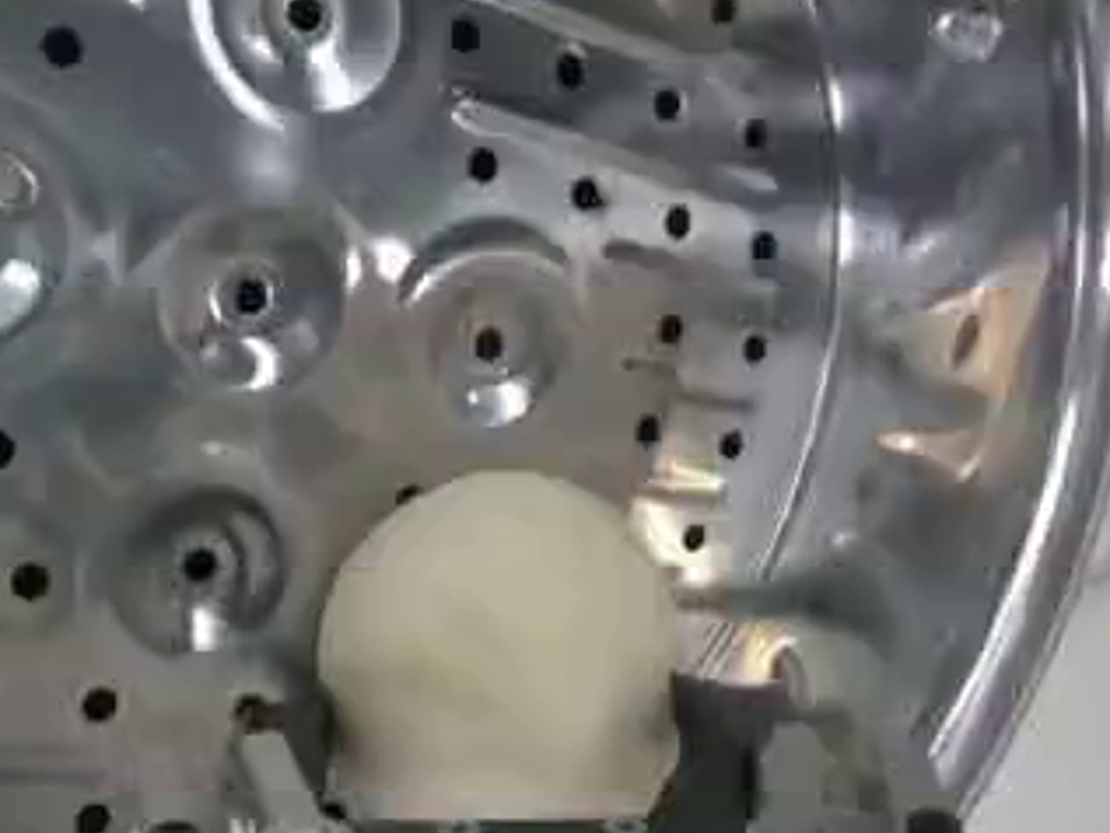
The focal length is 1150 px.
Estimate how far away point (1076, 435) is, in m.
0.211
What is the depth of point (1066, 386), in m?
0.211
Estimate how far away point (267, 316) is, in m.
0.211
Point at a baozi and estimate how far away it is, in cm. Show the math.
Pixel: (498, 635)
Edges: (316, 647), (677, 647)
Size in the image = 677 − 316 = 361 px
True size ≈ 6.7 cm
Distance from the camera = focal length × true size ÷ size in the image = 1150 × 6.7 ÷ 361 = 21.3 cm
